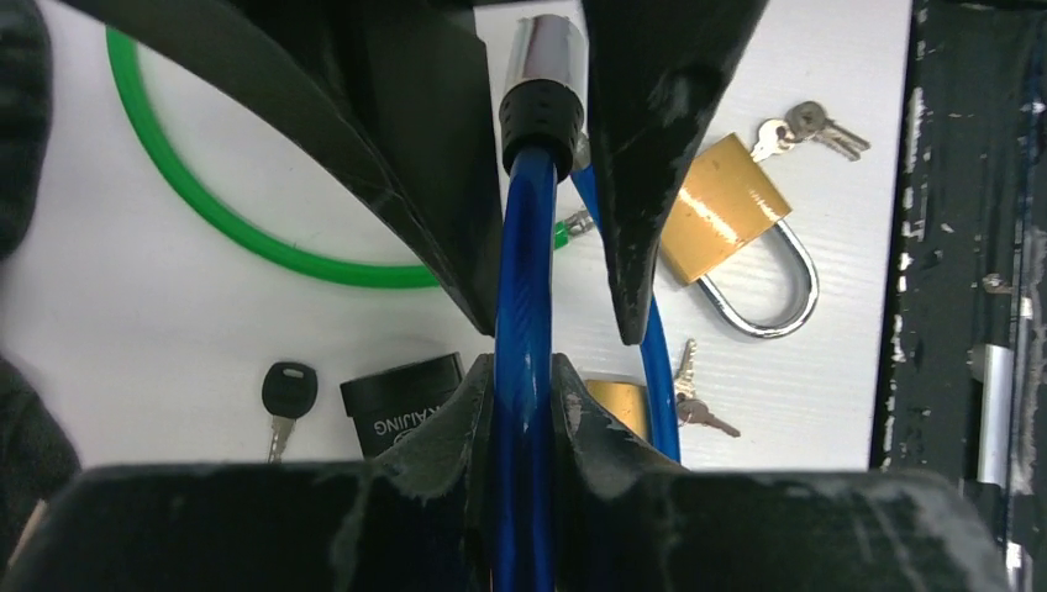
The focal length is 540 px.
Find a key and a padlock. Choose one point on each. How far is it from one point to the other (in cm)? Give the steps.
Key: pixel (289, 387), depth ≈ 26.7 cm
Padlock: pixel (729, 206), depth ≈ 26.3 cm
Gap across the image ≈ 23.7 cm
Depth gap = 26.7 − 26.3 = 0.4 cm
Distance = √(gap across the image² + depth gap²) = √(23.7² + 0.4²) = 23.7 cm
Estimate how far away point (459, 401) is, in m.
0.105
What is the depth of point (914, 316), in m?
0.274
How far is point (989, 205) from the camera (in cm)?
27.8
